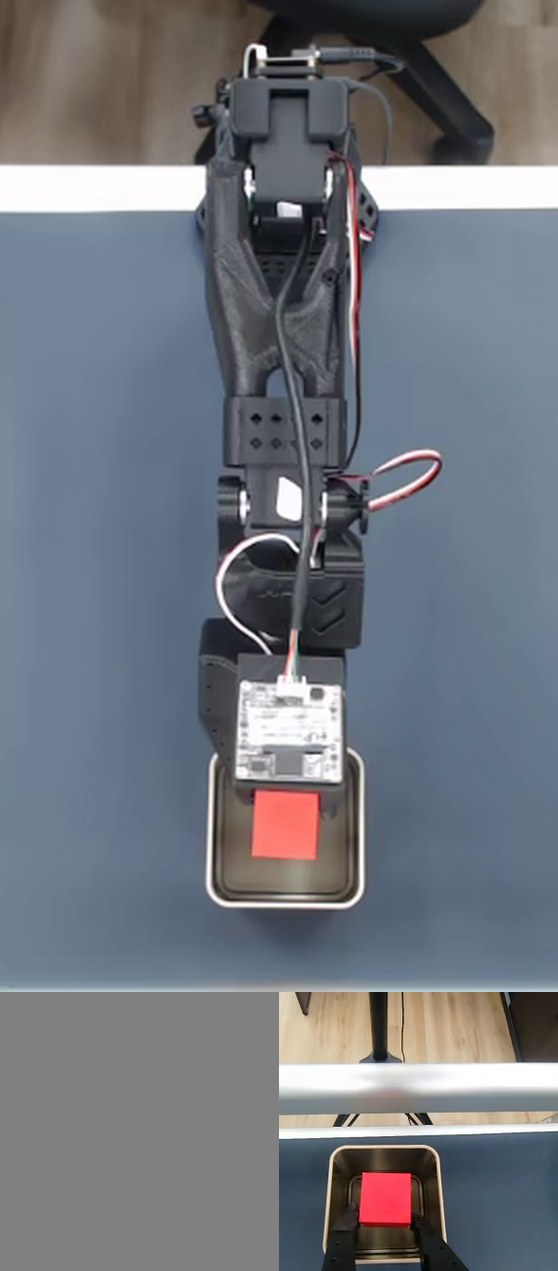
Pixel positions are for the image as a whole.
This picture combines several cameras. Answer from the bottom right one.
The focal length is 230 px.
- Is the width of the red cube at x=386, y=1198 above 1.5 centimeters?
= yes
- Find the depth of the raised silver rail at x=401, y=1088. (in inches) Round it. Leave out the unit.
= 7
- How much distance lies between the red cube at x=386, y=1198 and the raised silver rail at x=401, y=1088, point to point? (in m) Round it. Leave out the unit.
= 0.08
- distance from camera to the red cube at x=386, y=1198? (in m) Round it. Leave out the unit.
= 0.15
